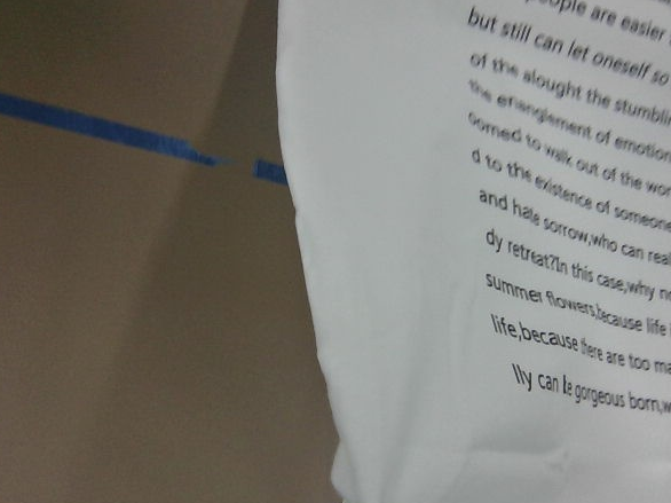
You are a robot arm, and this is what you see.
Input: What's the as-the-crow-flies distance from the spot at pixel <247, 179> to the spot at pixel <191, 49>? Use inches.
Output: They're about 3.0 inches apart.
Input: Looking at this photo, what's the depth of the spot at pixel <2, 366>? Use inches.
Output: Somewhere near 10.8 inches.
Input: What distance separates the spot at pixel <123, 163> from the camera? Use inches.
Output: That's 11.2 inches.
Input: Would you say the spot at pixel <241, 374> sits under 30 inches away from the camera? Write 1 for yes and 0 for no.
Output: 1
